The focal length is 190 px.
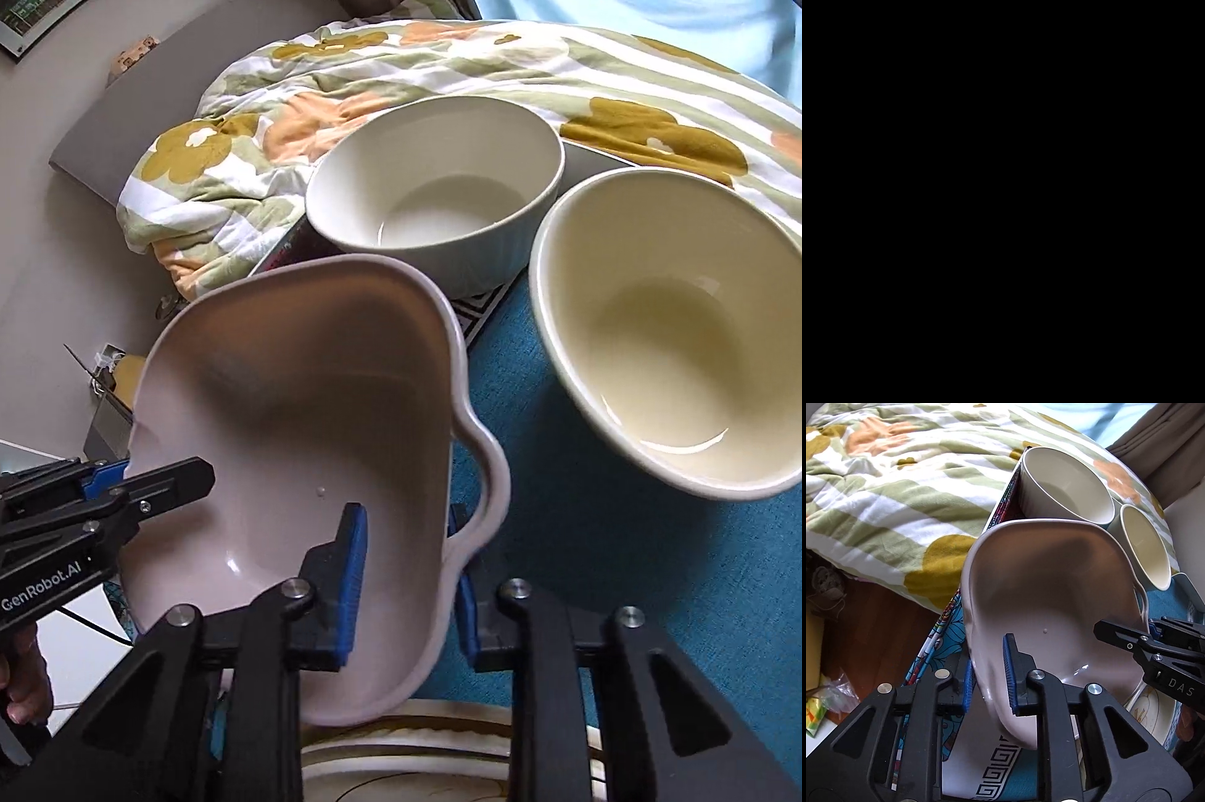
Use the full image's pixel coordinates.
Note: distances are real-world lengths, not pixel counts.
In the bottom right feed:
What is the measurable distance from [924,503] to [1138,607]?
1.301ft

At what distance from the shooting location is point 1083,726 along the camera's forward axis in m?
0.063

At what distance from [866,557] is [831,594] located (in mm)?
586

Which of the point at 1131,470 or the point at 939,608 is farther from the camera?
the point at 1131,470

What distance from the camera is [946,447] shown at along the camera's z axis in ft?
1.257

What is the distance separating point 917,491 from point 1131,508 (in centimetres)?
39.2

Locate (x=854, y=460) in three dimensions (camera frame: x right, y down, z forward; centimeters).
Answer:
(-42.6, -40.6, 28.7)

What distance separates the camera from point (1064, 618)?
0.548 ft

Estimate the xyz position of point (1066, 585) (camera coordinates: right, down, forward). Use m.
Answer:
(0.056, -0.016, 0.166)

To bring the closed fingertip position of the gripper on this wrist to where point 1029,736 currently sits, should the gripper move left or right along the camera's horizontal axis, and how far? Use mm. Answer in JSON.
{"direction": "right", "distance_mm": 27}

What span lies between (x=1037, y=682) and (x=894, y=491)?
42.9 cm

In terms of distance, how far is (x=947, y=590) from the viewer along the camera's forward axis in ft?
1.226

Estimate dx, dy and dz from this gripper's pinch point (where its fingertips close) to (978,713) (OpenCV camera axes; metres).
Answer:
(-0.009, 0.063, 0.002)

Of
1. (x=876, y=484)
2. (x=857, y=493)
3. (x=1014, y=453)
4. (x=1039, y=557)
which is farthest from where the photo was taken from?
(x=1014, y=453)

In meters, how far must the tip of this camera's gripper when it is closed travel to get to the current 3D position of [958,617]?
0.032

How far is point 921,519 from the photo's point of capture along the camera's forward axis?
332 millimetres

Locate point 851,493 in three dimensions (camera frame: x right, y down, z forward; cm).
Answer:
(-37.6, -26.8, 28.9)

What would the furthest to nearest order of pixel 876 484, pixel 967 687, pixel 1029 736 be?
pixel 876 484
pixel 1029 736
pixel 967 687

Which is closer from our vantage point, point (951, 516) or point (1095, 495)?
point (1095, 495)

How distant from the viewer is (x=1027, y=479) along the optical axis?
0.138 metres

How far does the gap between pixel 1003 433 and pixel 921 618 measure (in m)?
0.842

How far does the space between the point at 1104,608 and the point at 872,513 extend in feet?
1.443

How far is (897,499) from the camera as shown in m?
0.302

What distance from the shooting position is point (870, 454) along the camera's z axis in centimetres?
31.9

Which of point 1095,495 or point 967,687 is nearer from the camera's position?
point 967,687

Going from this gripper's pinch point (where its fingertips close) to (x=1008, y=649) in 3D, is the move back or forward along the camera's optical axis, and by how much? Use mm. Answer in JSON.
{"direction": "back", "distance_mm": 32}

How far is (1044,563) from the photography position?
0.490 feet
